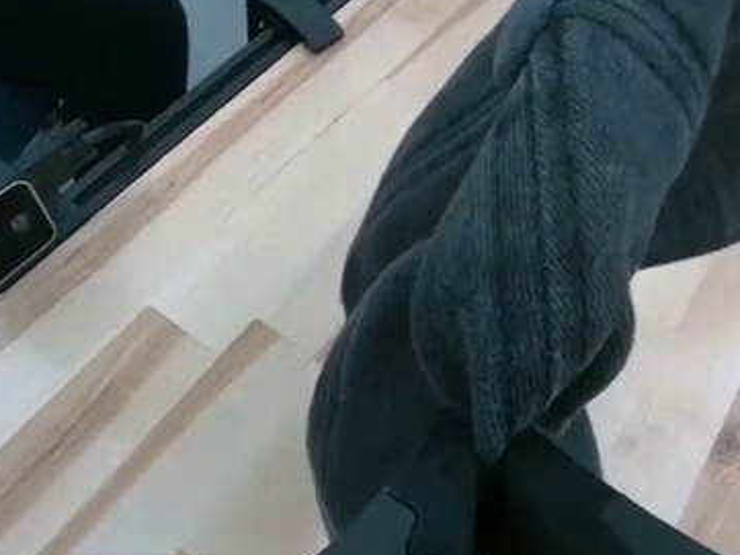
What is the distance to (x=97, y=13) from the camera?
2.700 feet

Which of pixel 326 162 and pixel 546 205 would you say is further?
pixel 326 162

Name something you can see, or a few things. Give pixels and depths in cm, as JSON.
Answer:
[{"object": "cap", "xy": [546, 252], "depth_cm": 9.6}]

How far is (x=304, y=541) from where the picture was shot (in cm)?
27.9

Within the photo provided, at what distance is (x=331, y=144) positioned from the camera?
1.250 feet

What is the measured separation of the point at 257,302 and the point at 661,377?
0.690 feet

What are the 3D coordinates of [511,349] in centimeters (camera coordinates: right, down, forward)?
(2.0, 1.0, 9.4)

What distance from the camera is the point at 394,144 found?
387 mm

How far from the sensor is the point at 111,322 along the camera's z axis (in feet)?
1.038

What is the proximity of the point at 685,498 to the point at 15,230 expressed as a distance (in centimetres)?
33.1

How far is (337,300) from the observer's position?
1.099 feet

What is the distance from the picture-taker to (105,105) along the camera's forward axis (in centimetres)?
86.8

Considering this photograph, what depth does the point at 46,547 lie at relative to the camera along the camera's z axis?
26.8 centimetres

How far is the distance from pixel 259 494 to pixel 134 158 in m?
0.189

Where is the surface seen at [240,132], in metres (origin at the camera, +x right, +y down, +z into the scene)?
(-0.071, -0.080, 0.378)

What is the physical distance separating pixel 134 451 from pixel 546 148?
24.8 cm

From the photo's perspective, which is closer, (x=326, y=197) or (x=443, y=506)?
(x=443, y=506)

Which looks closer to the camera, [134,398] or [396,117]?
[134,398]
